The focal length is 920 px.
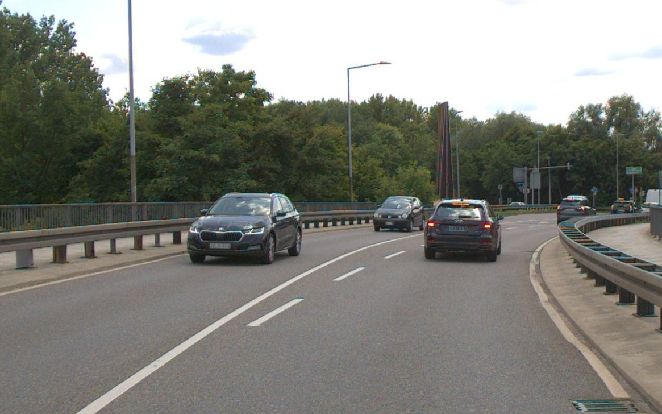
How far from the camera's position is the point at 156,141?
5115 centimetres

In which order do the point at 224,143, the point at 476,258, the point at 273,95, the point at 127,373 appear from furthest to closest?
the point at 273,95 > the point at 224,143 > the point at 476,258 > the point at 127,373

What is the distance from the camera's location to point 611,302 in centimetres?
1252

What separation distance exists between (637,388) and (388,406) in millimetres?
2281

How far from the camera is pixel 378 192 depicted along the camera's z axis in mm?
64831

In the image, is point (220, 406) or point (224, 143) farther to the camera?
point (224, 143)

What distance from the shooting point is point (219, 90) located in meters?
55.5

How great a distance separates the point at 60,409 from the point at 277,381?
5.86 ft

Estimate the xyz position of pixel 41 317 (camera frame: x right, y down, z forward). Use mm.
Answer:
(-3479, 1264, 11390)

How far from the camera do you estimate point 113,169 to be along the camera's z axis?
5911 cm

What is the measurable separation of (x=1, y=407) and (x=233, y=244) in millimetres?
13530

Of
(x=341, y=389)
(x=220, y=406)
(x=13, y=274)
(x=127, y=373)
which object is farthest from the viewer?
(x=13, y=274)

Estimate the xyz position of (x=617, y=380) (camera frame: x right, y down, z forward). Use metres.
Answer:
(2.43, 1.40, 7.63)

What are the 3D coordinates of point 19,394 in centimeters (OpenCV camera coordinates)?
(-237, 136, 724)

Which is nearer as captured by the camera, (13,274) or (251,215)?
(13,274)

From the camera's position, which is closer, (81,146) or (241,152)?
(241,152)

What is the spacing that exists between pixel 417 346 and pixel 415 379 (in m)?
1.70

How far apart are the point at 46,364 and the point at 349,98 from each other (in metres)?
45.7

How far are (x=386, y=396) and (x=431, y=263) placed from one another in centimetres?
1398

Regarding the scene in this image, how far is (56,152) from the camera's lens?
6301cm

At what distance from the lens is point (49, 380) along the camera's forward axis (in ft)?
25.4

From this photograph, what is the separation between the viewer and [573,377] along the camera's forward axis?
25.8 ft

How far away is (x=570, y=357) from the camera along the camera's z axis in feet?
29.0
